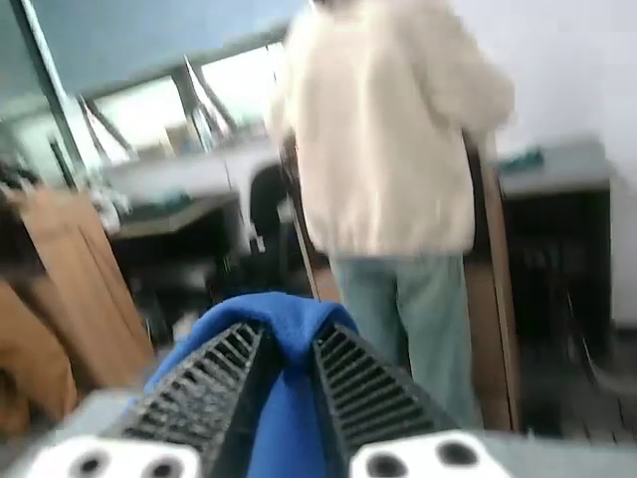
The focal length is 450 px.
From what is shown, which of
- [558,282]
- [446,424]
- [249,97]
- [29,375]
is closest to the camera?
[446,424]

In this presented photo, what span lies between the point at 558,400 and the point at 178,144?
7.177 ft

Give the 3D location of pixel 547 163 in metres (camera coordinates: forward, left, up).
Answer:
(1.441, -0.744, 0.221)

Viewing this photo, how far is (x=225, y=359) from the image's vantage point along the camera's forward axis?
0.333 feet

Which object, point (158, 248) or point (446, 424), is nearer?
point (446, 424)

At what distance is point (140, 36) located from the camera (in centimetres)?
241.8

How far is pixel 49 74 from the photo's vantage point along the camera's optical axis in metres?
2.77

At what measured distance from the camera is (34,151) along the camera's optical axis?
2951 mm

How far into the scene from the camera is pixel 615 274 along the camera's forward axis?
63.97 inches

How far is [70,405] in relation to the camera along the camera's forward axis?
1.84 meters

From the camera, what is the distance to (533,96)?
1569mm

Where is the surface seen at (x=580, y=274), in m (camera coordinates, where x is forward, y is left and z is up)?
(1.489, -0.876, -0.134)

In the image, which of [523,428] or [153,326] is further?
[153,326]

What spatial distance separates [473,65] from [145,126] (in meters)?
2.27

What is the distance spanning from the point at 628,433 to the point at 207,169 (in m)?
2.19

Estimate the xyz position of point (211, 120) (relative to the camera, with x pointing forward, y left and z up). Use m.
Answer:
(2.436, 0.548, 0.604)

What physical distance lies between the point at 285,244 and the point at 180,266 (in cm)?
60.0

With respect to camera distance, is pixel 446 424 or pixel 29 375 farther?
pixel 29 375

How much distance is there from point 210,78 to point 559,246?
71.17 inches

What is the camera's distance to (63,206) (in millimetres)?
1865

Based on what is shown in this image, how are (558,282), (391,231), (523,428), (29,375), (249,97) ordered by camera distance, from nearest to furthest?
1. (391,231)
2. (523,428)
3. (558,282)
4. (29,375)
5. (249,97)

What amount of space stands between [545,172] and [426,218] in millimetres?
732

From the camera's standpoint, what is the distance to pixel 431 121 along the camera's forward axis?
2.673ft
